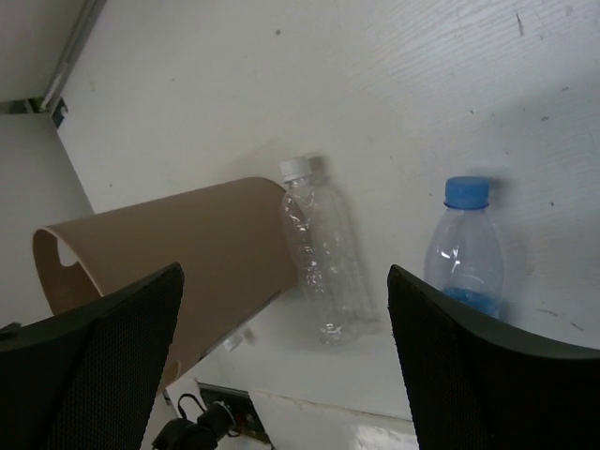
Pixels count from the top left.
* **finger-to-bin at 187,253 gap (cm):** 21.1
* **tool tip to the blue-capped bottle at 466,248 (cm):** 24.8
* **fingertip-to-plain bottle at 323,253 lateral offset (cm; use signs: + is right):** 3.4
